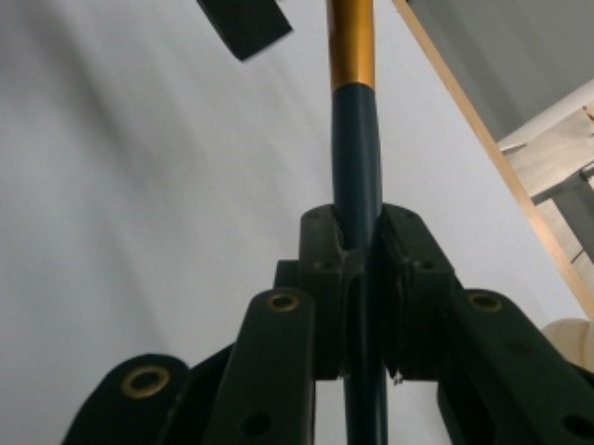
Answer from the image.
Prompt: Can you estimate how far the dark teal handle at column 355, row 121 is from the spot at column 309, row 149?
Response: 16.9 cm.

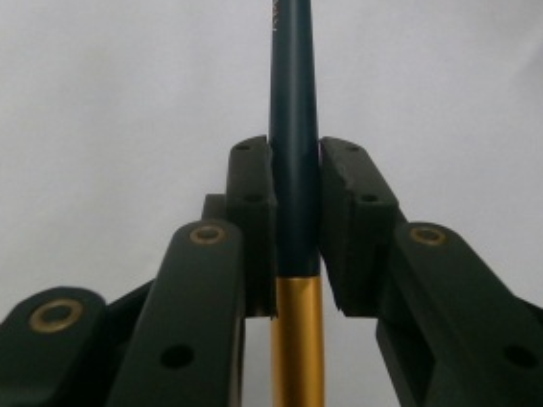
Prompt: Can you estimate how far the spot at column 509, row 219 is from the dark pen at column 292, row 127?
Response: 14.4 cm.

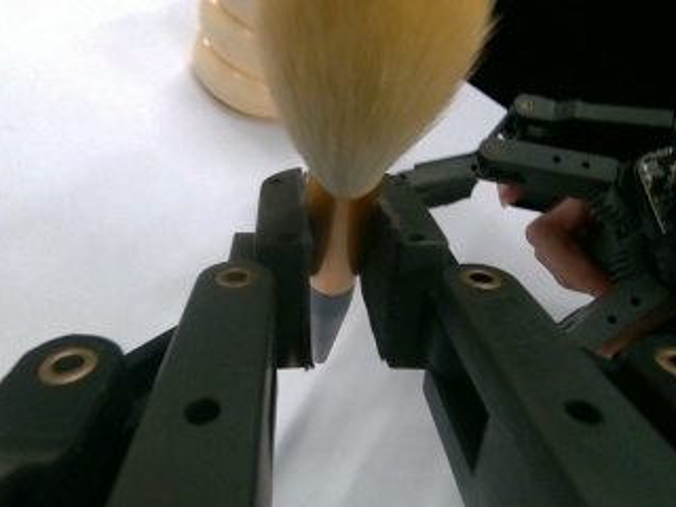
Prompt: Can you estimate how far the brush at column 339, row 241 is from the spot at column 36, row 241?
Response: 19.9 cm.

